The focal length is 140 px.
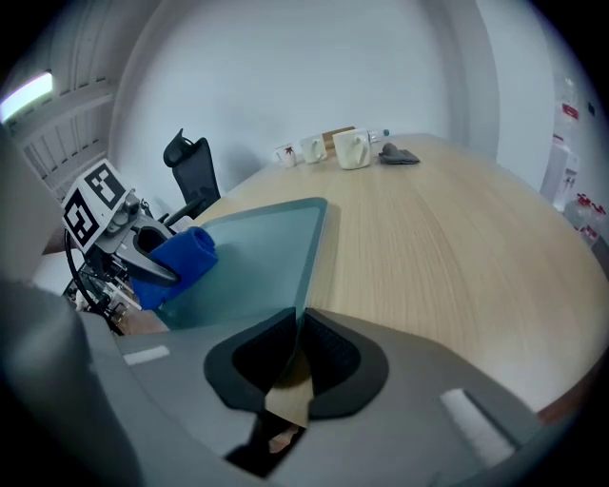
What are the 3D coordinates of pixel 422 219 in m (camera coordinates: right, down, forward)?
(0.137, -0.024, 0.139)

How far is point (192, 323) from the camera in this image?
0.430 ft

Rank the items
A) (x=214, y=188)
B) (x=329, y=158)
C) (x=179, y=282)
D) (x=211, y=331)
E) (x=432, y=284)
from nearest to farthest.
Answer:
(x=432, y=284) → (x=211, y=331) → (x=179, y=282) → (x=329, y=158) → (x=214, y=188)

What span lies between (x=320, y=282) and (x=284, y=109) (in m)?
0.962

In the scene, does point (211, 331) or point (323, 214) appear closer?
point (211, 331)

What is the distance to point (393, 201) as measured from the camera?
18.0 centimetres

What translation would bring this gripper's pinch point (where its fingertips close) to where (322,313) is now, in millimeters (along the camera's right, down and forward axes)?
(22, 8, 4)

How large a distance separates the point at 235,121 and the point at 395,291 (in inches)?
47.04

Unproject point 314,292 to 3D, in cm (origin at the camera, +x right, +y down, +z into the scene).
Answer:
(0.9, 4.7, 12.2)

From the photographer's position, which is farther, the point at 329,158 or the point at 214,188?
the point at 214,188

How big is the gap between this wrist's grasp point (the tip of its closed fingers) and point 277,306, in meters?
0.028

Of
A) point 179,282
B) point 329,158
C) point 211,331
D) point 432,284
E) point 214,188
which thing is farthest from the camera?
point 214,188

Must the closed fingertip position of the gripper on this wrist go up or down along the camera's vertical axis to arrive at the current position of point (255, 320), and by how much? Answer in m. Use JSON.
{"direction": "down", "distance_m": 0.023}

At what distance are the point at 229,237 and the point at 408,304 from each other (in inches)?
10.07

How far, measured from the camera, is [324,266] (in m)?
0.138

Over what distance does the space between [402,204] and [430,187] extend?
0.075 meters

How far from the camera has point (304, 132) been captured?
2.384ft

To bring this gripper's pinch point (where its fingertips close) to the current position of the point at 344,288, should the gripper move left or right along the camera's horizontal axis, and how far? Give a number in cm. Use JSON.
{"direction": "right", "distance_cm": 4.1}

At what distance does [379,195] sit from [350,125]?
71.2 centimetres

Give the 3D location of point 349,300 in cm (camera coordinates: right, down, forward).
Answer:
(3.6, 4.7, 10.5)

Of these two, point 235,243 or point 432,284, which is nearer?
point 432,284

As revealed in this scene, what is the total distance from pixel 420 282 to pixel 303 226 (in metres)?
0.144

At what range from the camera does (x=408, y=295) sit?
0.090 metres

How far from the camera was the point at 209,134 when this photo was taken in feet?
2.756

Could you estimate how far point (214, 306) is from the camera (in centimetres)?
13.9

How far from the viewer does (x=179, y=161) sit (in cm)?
72.1

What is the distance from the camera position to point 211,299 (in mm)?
145
